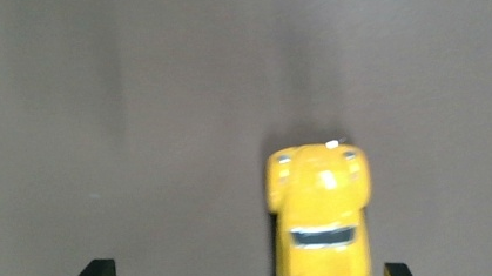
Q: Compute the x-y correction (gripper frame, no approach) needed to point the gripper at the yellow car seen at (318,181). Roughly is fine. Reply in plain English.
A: Needs 3 centimetres right and 2 centimetres up to point at the yellow car.
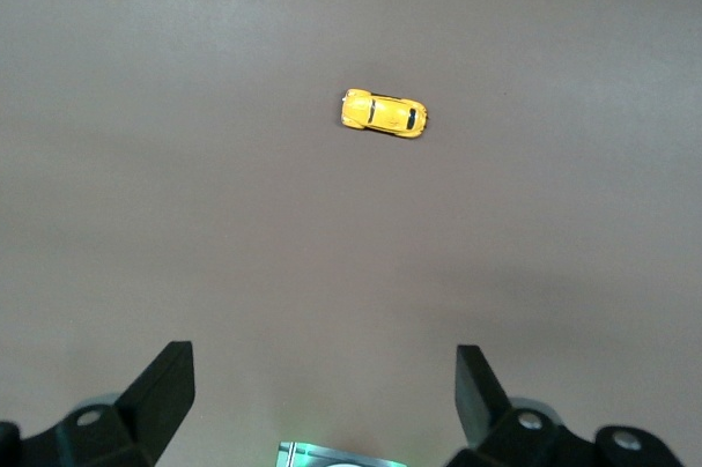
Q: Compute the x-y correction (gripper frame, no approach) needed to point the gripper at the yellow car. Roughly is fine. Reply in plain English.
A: Needs 7 centimetres right and 10 centimetres up to point at the yellow car.
